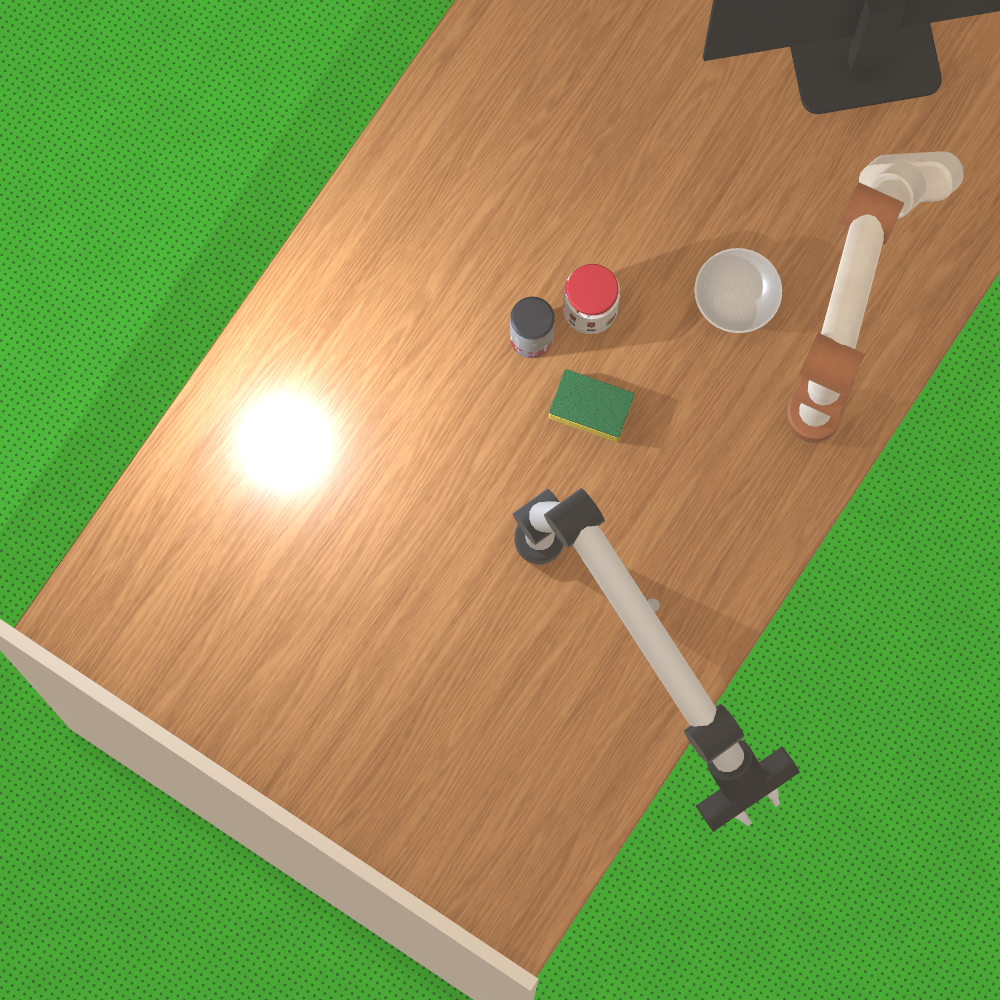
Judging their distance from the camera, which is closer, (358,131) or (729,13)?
(729,13)

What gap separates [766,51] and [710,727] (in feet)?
3.889

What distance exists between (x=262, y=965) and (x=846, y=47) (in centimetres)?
190.0

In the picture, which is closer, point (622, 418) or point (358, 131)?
point (622, 418)

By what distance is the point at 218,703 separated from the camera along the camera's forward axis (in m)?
5.057

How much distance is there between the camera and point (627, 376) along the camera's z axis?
16.930 feet

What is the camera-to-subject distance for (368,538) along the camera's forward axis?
16.760ft

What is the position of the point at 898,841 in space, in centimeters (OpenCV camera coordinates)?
(69.8, 59.8, 596.3)

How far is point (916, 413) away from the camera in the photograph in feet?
20.075

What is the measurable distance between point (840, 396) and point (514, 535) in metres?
0.540

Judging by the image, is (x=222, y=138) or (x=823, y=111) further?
(x=222, y=138)

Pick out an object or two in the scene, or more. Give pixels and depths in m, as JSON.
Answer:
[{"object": "jar", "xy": [591, 299], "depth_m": 5.064}, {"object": "bowl", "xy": [738, 290], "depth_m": 5.184}]

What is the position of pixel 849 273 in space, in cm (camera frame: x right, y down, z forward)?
(47.3, -30.7, 460.7)

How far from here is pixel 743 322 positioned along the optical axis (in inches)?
203.44

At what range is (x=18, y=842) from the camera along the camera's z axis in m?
5.958

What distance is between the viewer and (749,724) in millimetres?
6004

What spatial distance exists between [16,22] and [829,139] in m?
1.763

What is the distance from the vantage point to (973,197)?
5.219 meters
